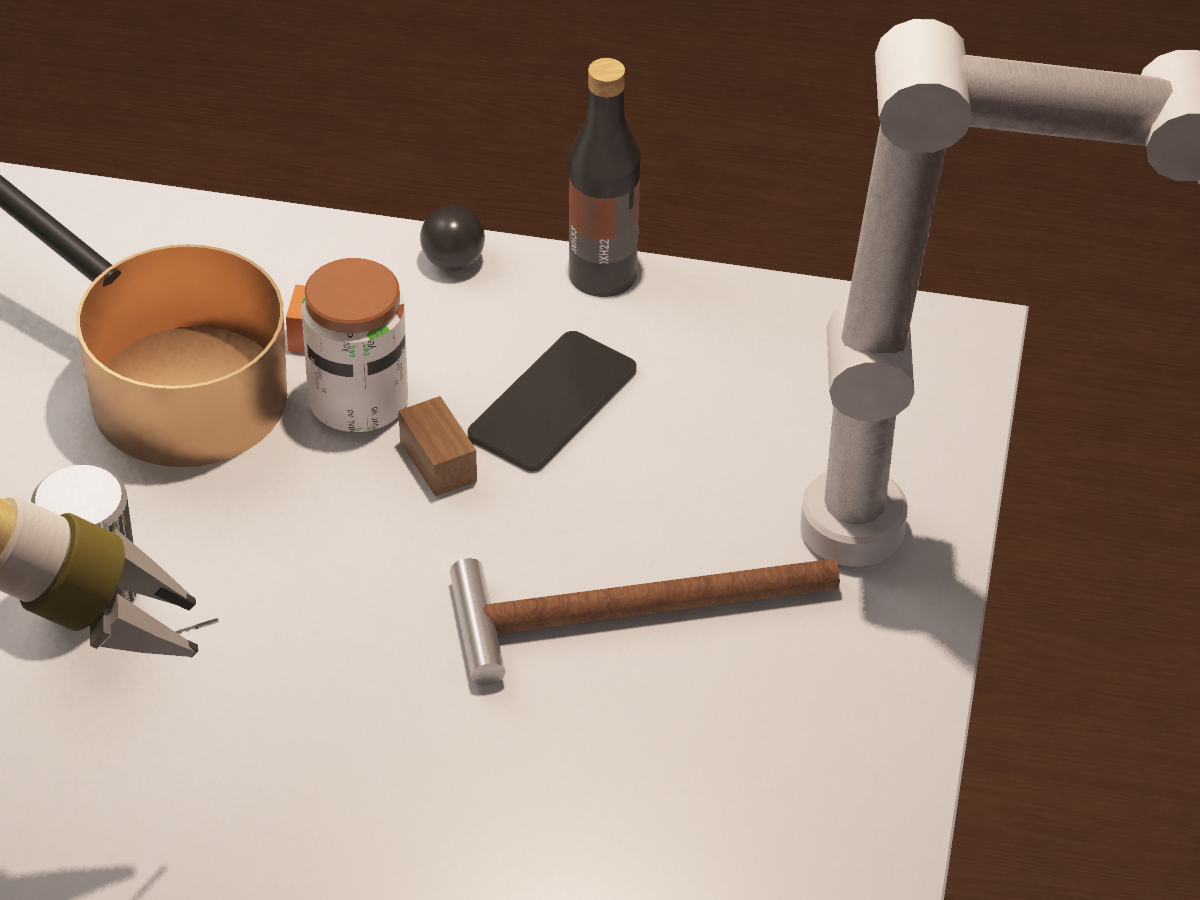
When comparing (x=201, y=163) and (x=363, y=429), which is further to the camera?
(x=201, y=163)

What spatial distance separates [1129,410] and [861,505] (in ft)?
5.054

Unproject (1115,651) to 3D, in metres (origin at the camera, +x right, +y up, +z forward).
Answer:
(0.601, -0.235, 3.776)

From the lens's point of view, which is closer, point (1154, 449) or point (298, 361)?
point (298, 361)

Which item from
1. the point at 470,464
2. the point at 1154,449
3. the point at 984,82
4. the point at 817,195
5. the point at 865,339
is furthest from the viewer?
the point at 817,195

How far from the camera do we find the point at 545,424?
2.702 meters

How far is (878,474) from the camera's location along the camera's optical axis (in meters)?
2.556

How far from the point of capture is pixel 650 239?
4.250 meters

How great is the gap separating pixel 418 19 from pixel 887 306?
2246 mm

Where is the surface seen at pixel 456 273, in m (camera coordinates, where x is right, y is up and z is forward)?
(-0.126, 0.155, 2.838)

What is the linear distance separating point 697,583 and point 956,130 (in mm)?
468

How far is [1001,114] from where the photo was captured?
7.502 ft

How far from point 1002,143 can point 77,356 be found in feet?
6.353

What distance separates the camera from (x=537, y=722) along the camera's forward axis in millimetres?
2494

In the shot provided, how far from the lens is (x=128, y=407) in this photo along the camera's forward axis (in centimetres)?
263.4

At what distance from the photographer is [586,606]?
2.546m

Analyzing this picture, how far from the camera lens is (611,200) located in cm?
273.8
